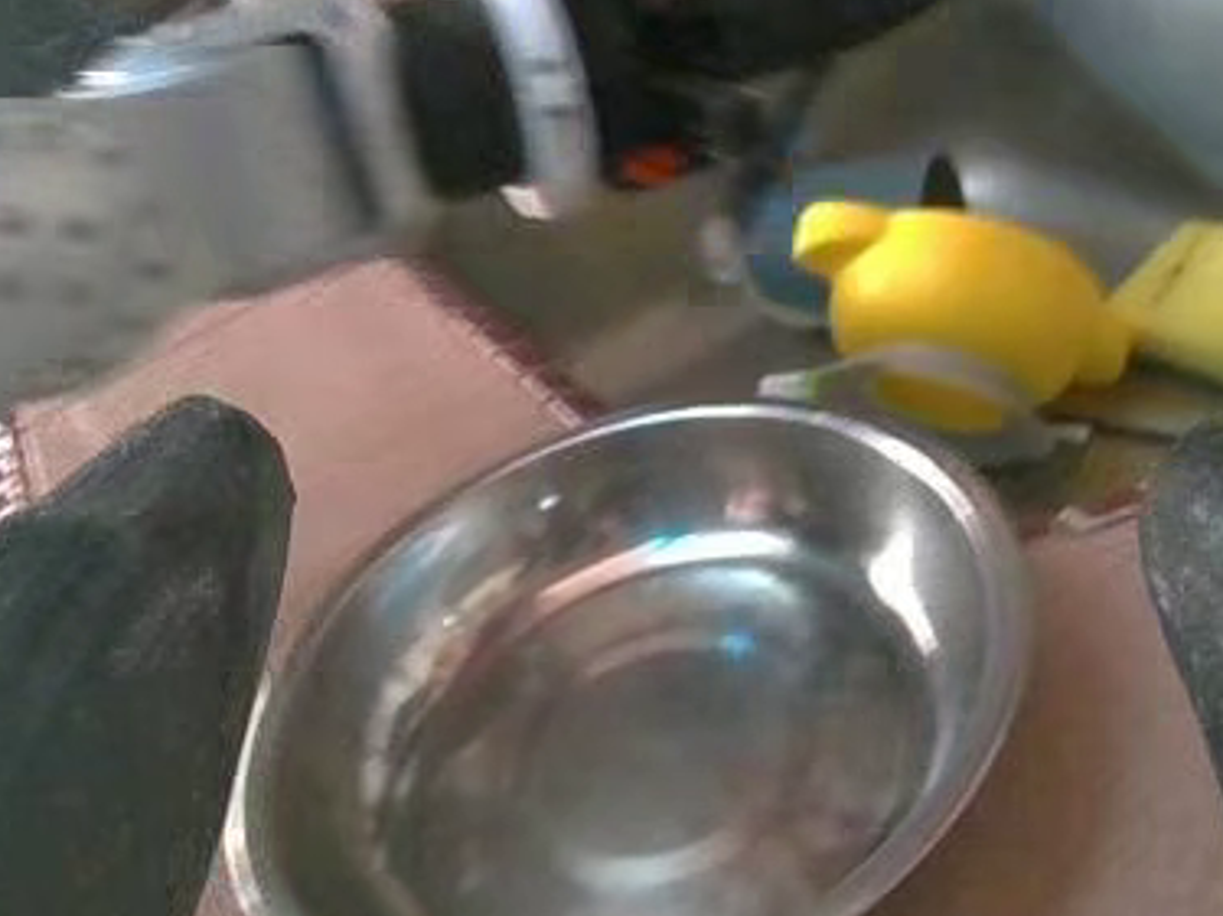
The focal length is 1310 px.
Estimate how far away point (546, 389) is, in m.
0.371
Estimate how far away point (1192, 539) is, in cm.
8.9
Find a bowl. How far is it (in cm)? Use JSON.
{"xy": [640, 735], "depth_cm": 25.3}
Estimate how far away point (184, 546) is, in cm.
7.8
